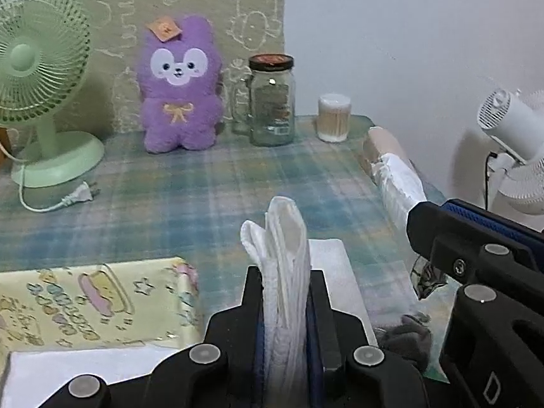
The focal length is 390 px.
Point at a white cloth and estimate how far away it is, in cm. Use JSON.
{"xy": [286, 261], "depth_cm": 9.9}
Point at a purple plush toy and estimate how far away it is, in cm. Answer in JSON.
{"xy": [180, 87], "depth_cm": 58.0}
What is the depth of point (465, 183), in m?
0.94
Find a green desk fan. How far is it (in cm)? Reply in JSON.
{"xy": [23, 64], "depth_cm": 39.9}
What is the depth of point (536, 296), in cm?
6.7
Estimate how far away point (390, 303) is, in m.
0.35
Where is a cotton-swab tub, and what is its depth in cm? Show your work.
Pixel: (334, 118)
Edge pixels: (331, 142), (335, 94)
Apparent size = sqrt((335 - 331)^2 + (142 - 94)^2) = 48 px
Physical size: about 8.2 cm
Distance = focal length * physical size / apparent size = 390 * 8.2 / 48 = 66.6 cm
